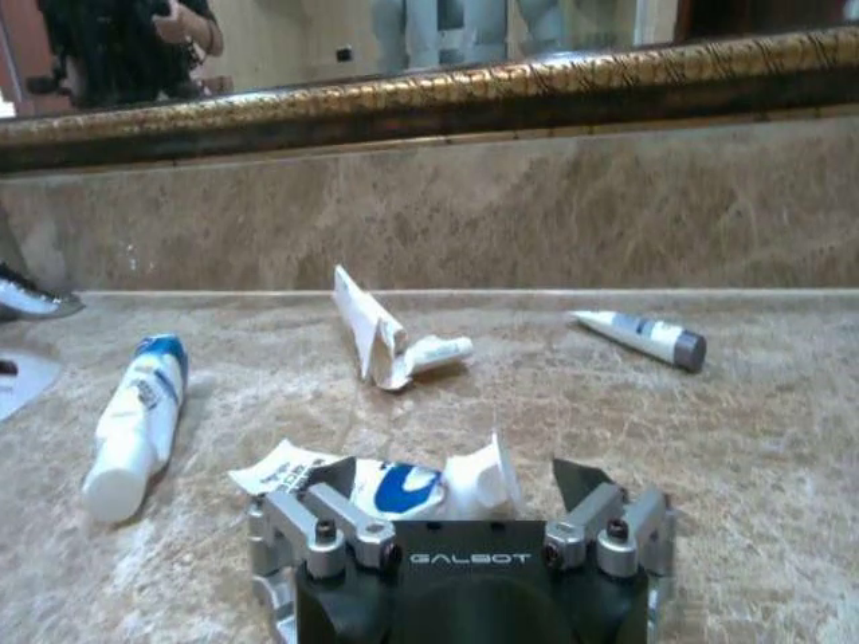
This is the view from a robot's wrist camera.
**How long would the thin capped tube at pixel (x=638, y=334) be if I held it up to a ruler? Measure in inches.**
3.6

**Quick one: the crushed blue-and-white tube at pixel (x=410, y=485) or the thin capped tube at pixel (x=638, y=334), which is farther out from the camera?**
thin capped tube

**Where along the depth axis is the crumpled white tube at pixel (x=383, y=334), counting from the camera? Measure in inches.**
13.0

